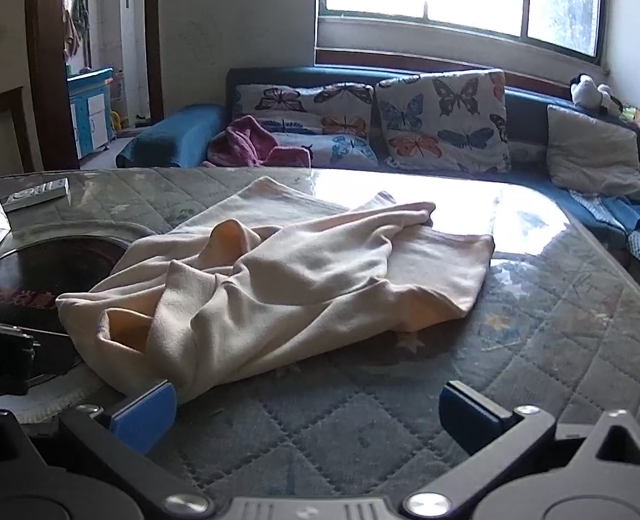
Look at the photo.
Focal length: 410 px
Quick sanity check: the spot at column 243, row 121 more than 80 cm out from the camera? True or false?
true

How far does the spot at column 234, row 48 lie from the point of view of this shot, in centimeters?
189 cm

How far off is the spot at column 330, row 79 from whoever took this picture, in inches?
73 in

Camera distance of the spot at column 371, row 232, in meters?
0.40 m

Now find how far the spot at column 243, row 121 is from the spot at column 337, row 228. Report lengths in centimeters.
141 cm

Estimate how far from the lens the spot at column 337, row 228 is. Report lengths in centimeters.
38 cm

